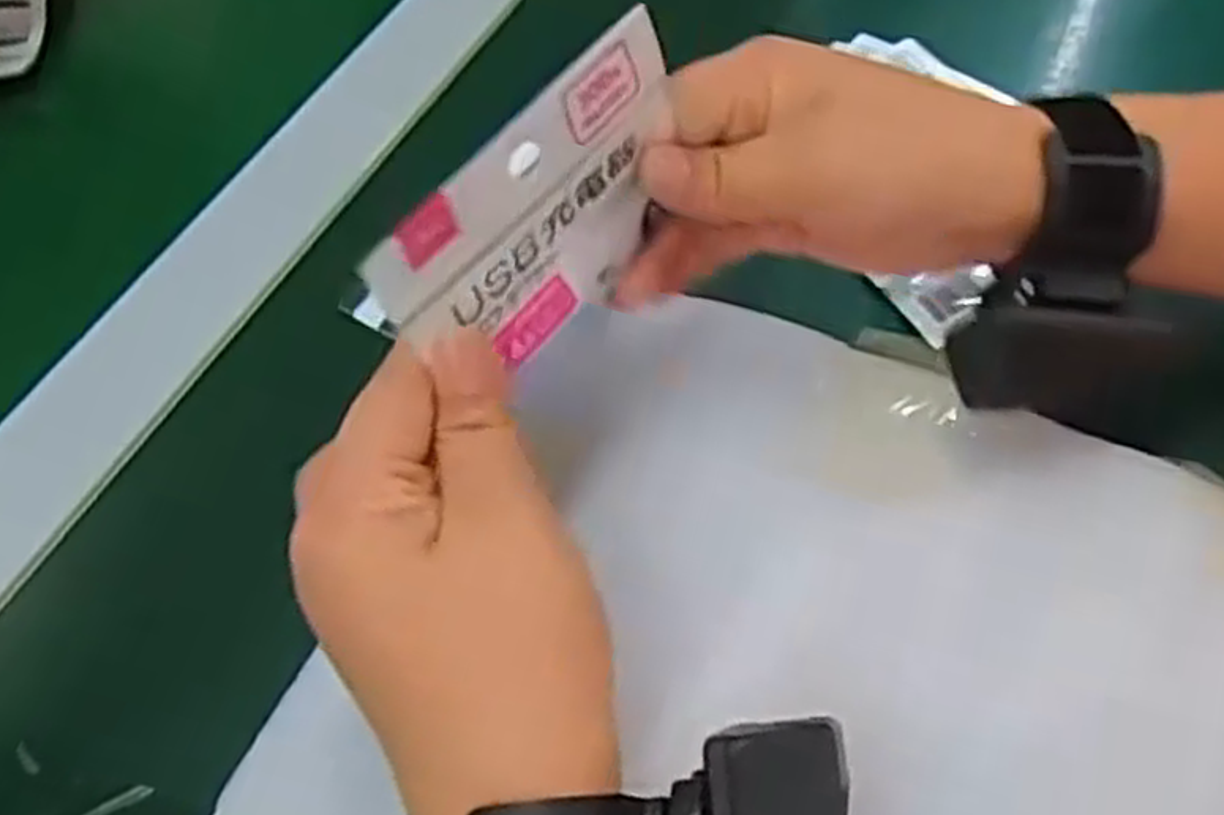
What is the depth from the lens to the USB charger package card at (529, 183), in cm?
29.5
